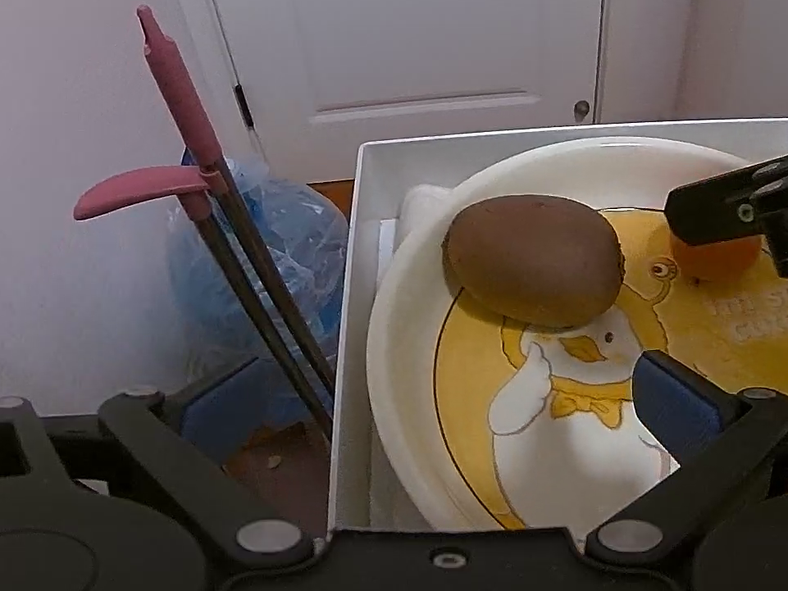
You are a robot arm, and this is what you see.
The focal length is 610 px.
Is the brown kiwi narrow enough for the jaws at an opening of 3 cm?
No
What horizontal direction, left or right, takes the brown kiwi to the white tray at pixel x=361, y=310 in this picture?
Left
